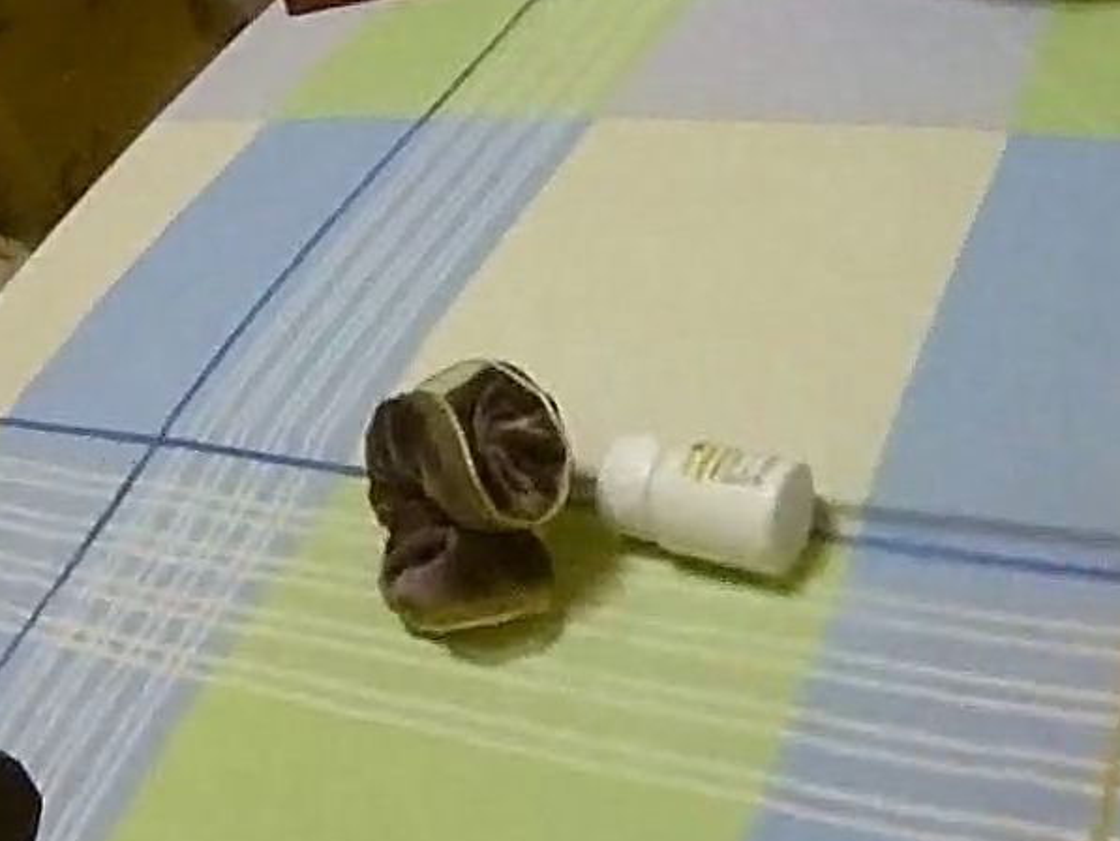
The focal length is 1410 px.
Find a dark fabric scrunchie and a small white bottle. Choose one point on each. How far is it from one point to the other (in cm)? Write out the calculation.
Dark fabric scrunchie: at (468, 513), depth: about 31.1 cm
Small white bottle: at (711, 504), depth: about 32.0 cm
Difference in the image plane: about 5.4 cm
Depth difference = 32.0 - 31.1 = 0.9 cm
Distance = sqrt(difference in the image plane^2 + depth difference^2) = sqrt(5.4^2 + 0.9^2) = 5.5 cm
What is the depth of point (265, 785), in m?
0.312
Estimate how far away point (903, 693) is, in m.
0.299
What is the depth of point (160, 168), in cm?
51.9
